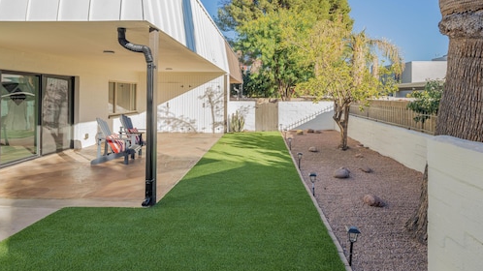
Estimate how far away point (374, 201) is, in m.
4.547
